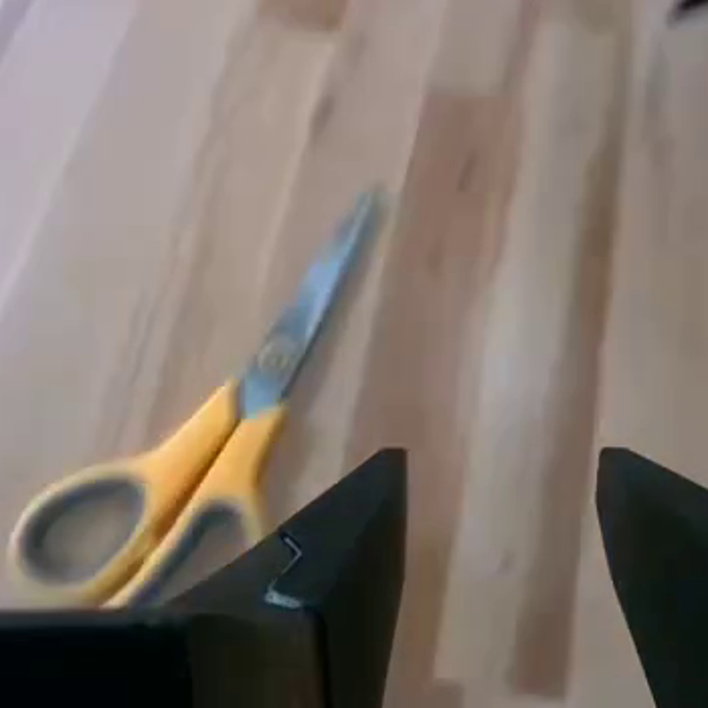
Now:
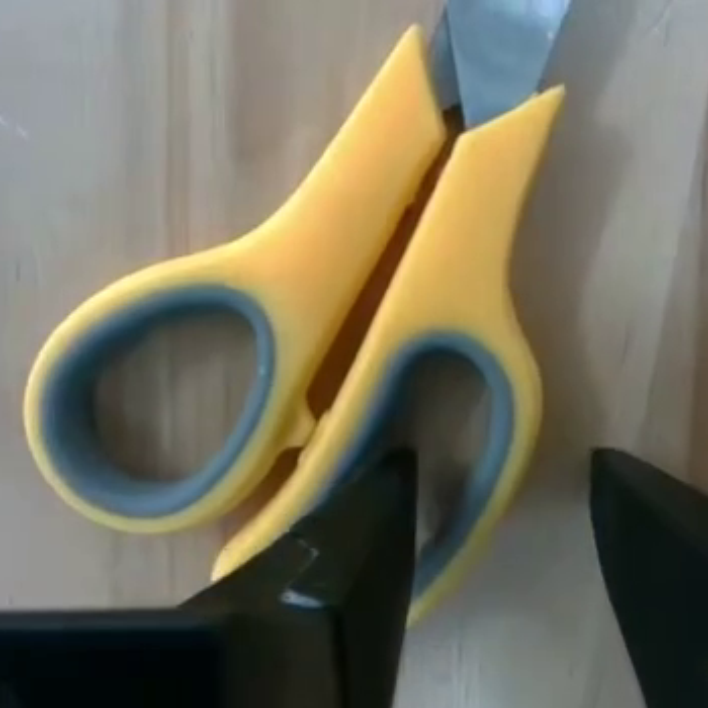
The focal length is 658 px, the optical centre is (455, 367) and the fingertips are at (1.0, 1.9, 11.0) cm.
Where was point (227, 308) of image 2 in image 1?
[126, 486]
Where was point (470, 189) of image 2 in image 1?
[240, 447]
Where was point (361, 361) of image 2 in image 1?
[183, 513]
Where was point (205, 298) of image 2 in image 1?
[114, 485]
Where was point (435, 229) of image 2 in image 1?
[221, 463]
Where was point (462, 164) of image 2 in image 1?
[238, 437]
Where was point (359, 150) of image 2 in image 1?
[199, 423]
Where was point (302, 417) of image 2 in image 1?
[147, 543]
